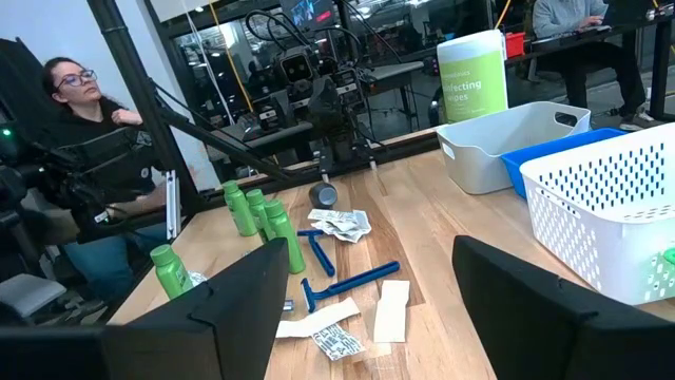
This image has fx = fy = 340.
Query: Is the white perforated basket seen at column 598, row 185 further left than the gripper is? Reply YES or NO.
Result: NO
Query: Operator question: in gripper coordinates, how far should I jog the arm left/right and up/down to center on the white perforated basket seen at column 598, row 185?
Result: right by 270 millimetres; down by 71 millimetres
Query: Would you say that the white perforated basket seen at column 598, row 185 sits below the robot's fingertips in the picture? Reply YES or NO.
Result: NO
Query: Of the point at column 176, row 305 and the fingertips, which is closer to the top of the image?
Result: the fingertips
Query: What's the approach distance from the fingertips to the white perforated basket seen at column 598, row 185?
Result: 257 millimetres
